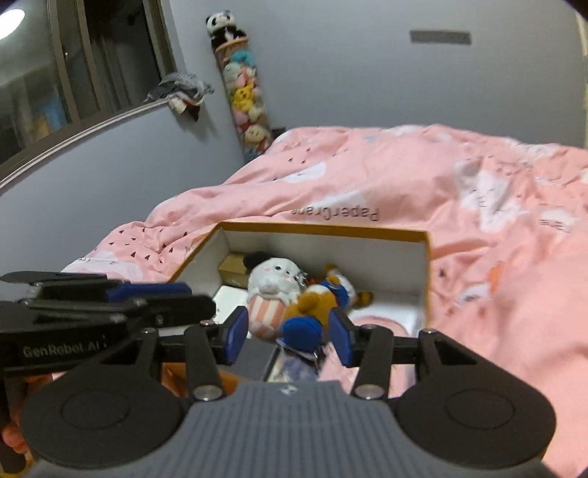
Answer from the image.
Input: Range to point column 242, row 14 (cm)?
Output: 152 centimetres
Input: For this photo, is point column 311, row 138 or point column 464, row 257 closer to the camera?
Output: point column 464, row 257
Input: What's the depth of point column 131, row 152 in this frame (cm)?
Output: 129 centimetres
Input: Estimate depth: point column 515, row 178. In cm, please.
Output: 48 centimetres
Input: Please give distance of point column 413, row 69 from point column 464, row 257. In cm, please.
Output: 168 centimetres
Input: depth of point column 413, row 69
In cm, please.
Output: 140 centimetres
